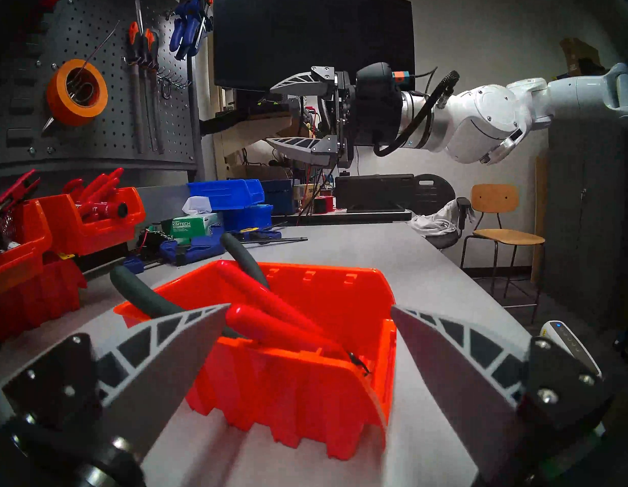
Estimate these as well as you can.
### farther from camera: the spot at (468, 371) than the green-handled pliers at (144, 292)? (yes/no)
no

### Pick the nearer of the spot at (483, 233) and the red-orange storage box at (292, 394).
the red-orange storage box at (292, 394)

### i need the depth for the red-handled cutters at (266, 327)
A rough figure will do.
about 10cm

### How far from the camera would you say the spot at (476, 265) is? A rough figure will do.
about 236cm

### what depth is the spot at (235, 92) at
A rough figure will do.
about 67cm

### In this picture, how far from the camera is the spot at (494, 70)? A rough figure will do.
about 194cm

